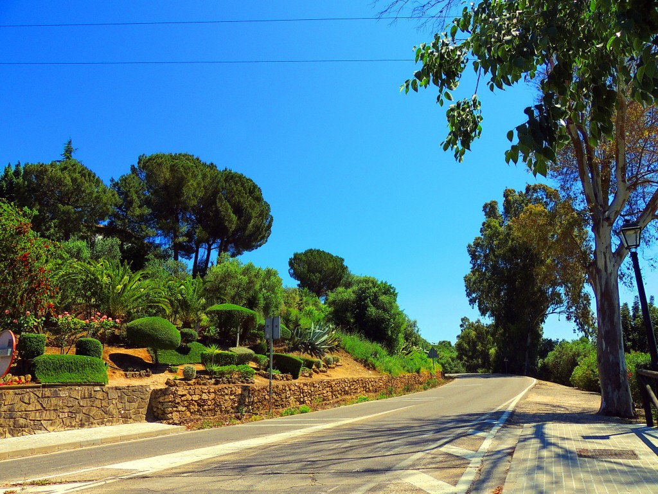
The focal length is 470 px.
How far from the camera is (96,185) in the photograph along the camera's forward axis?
1248 inches

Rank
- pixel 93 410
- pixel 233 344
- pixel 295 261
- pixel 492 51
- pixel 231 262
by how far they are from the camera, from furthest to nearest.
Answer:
pixel 295 261 > pixel 231 262 > pixel 233 344 > pixel 93 410 > pixel 492 51

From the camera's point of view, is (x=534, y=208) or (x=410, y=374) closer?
(x=534, y=208)

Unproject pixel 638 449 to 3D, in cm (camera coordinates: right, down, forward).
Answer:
(457, 298, 693)

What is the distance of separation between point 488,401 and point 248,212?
23262 millimetres

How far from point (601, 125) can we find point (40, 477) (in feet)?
27.3

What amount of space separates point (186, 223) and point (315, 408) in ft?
69.3

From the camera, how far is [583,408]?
15.7m

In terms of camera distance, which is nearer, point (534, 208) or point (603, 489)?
point (603, 489)

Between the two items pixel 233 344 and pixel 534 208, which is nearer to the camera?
pixel 534 208

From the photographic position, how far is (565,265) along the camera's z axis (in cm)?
1680

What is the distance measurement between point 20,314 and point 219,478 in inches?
389

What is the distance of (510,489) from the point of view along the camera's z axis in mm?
4977

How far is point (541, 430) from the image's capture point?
9.41m

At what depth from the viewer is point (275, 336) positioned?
1602 centimetres

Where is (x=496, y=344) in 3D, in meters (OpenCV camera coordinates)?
(19.33, 11.24, 54.22)

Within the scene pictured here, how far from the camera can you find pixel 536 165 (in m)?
3.82

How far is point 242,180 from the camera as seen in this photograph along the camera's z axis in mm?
37625

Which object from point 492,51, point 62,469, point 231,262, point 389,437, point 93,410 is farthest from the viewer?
point 231,262

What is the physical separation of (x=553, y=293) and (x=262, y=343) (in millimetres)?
31622

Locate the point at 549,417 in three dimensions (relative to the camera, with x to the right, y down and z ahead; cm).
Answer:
(593, 458, 1261)

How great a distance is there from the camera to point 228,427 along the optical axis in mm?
12945

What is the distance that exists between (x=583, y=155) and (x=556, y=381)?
3394 cm
